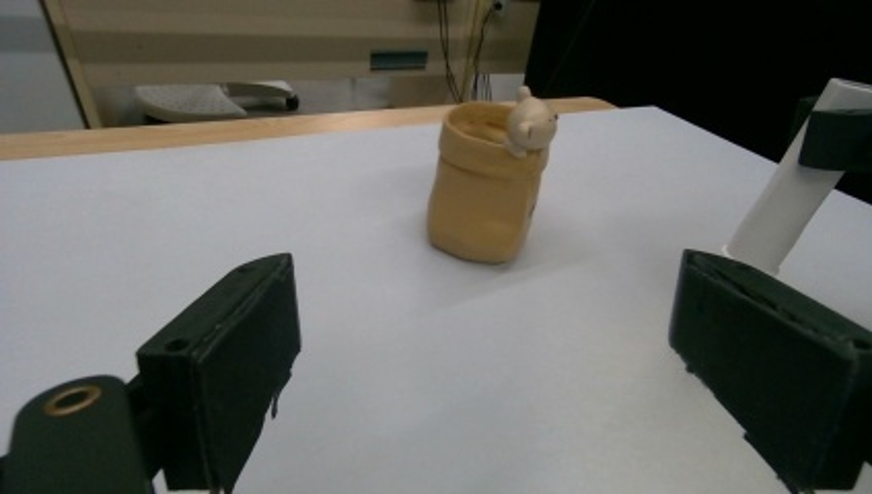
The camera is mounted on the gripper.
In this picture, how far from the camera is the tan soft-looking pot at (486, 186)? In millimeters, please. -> The tan soft-looking pot at (486, 186) sits about 254 mm away.
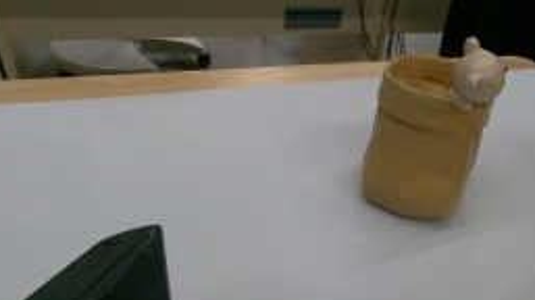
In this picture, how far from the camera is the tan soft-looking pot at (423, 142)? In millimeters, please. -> The tan soft-looking pot at (423, 142) sits about 253 mm away.
